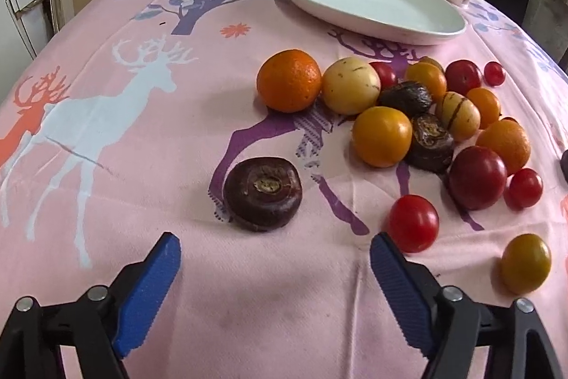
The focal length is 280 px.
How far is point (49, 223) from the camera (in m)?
0.13
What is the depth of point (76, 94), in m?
0.21
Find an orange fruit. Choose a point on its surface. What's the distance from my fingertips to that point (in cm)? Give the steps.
Where the fingertips would meet: pixel (274, 236), depth ≈ 13.1 cm
Orange fruit: pixel (290, 79), depth ≈ 17.4 cm
Forward = object depth − fingertip depth = 17.4 − 13.1 = 4.3 cm
Right of the fingertips ≈ 1.0 cm
Down from the fingertips ≈ -8.8 cm
Total distance = √(forward² + right² + down²) = √(4.3² + 1.0² + (-8.8)²) = 9.8 cm
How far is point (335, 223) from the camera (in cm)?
15.0
